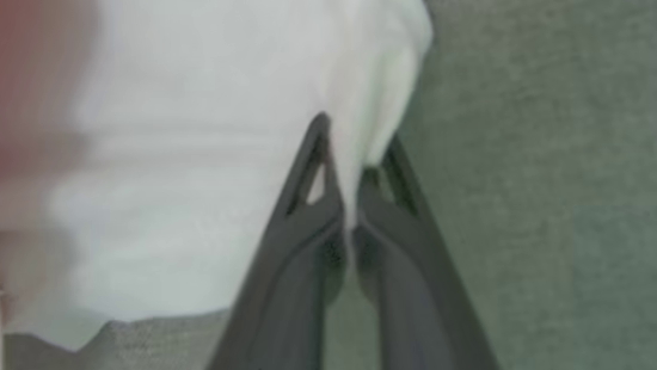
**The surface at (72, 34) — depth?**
4.4 in

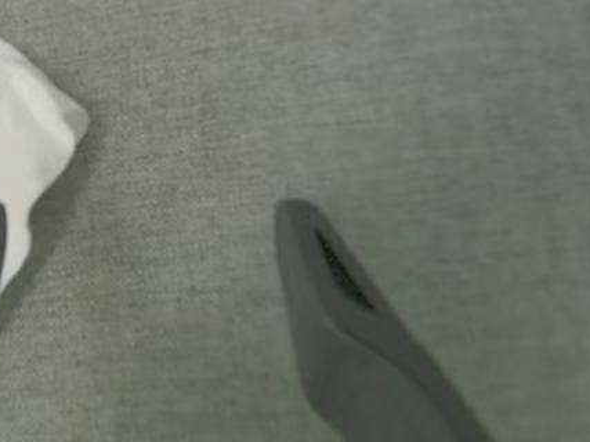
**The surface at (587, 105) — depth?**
5.3 in

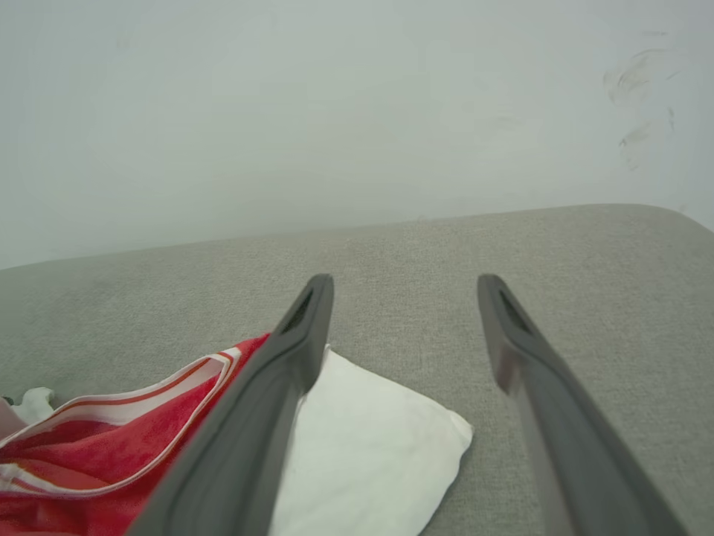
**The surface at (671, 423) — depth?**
7.8 in

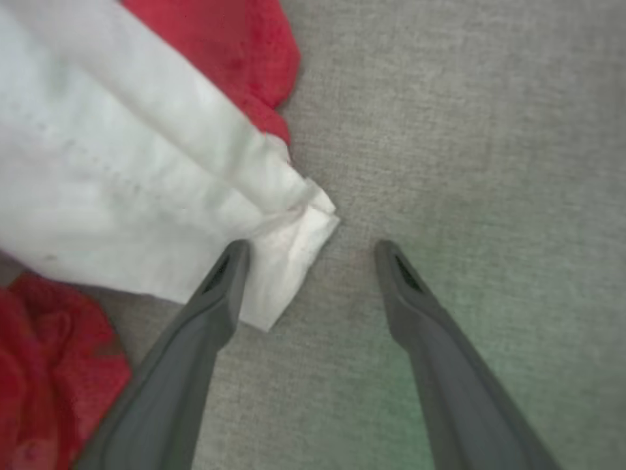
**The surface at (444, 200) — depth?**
3.9 in

